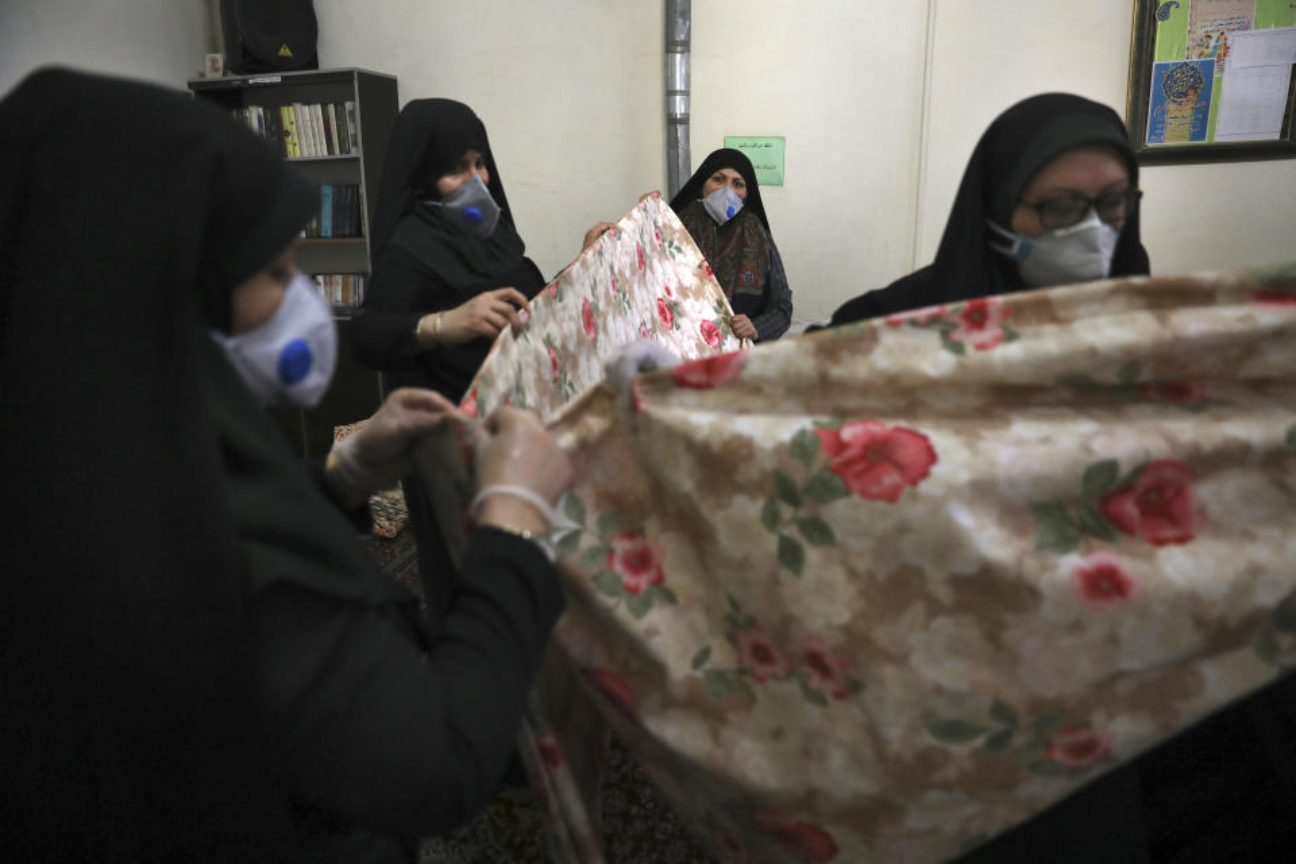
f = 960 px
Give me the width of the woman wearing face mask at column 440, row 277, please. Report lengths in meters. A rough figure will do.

0.5 m

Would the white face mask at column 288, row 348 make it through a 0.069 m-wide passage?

no

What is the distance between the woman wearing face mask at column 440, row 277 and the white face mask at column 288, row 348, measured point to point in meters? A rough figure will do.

1.2 m

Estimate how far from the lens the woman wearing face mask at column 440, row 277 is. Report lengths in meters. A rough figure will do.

2.1 m

